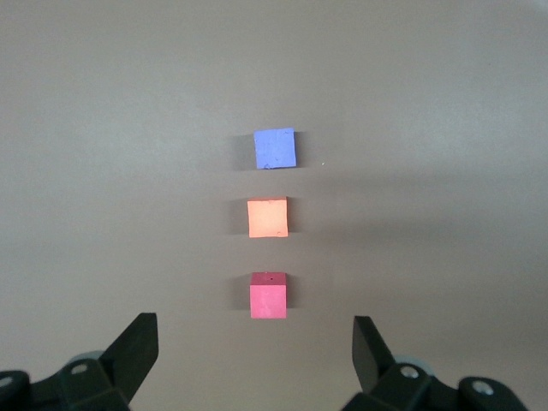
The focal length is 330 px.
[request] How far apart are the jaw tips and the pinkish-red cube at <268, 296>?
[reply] 40.0 centimeters.
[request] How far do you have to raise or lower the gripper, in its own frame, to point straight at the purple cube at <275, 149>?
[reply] Up by 12.4 centimeters.
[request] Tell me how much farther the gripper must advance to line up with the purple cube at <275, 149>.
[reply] 36.6 centimeters.
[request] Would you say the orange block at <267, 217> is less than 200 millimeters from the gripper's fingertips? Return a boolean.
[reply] False
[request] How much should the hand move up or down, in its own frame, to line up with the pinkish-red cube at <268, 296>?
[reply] Down by 11.8 centimeters.
